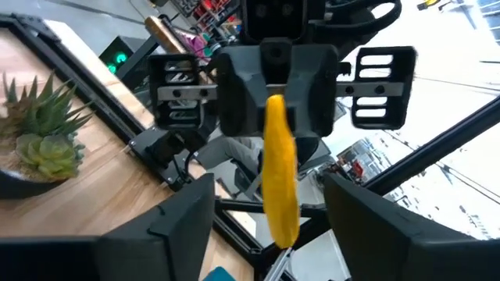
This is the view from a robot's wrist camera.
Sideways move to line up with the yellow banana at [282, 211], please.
0.3 cm to the right.
